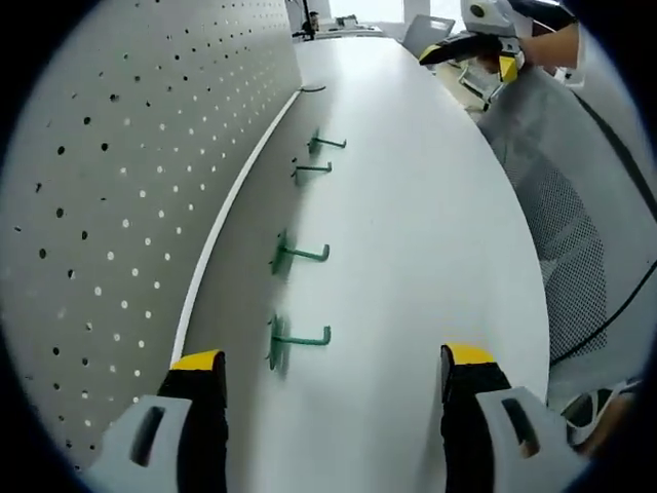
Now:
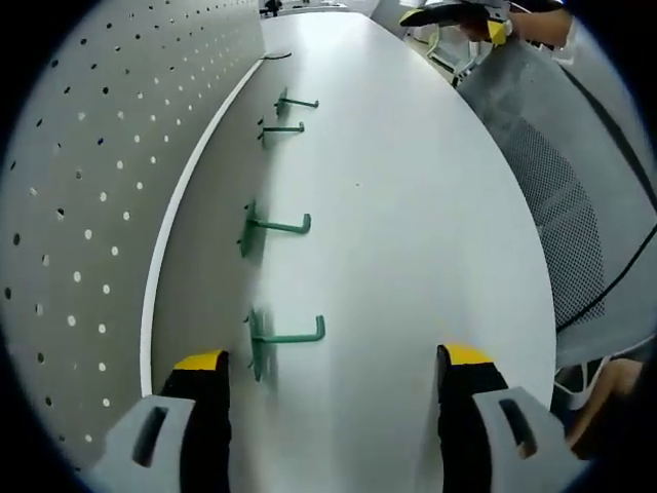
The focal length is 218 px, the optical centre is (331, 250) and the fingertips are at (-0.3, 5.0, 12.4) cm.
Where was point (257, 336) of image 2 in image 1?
[276, 335]
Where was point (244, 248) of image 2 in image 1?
[275, 267]
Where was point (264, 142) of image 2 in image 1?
[296, 179]
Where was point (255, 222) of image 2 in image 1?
[284, 249]
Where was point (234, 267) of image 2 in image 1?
[266, 281]
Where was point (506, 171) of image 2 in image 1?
[515, 205]
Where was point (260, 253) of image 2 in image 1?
[286, 273]
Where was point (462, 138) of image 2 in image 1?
[475, 175]
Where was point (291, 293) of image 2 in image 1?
[308, 306]
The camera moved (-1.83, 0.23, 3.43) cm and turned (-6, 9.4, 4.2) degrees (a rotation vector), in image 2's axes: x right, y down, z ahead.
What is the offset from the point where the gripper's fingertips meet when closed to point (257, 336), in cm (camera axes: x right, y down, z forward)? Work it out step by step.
Match in image 1: (276, 335)
Lens distortion: small
With the camera's turn undone = (276, 335) rotated by (6, -9.4, -4.2) degrees = (245, 319)
Disparity in y = 319 - 336 = -17 px
Pixels from centre = 319 - 250 = 69 px
Depth = (focal length * move down - pixels from centre * move ahead) / disparity = (218 * 0.23 - 69 * 3.43) / (-17) = (50.14 - 236.67) / (-17) = -186.53 / (-17) = 11.0 cm
Right of the camera ~ -4.1 cm
Down from the camera ~ 4.8 cm
Offset = (right, down, depth) - fingertips = (-4.1, 4.8, 11.0) - (-0.3, 5.0, 12.4) = (-3.8, -0.2, -1.4) cm
Is that point where the fingertips would close? maybe
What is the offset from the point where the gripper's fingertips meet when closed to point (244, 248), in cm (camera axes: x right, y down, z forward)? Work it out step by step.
Match in image 1: (275, 267)
Lens distortion: small
With the camera's turn undone = (275, 267) rotated by (6, -9.4, -4.2) degrees = (236, 250)
Disparity in x = 236 - 244 = -8 px, too small to triangulate
Depth ~ 13.5 cm
Right of the camera ~ -5.7 cm
Down from the camera ~ -0.2 cm
Offset = (right, down, depth) - fingertips = (-5.7, -0.2, 13.5) - (-0.3, 5.0, 12.4) = (-5.4, -5.2, 1.1) cm
Is that point where the fingertips would close? no
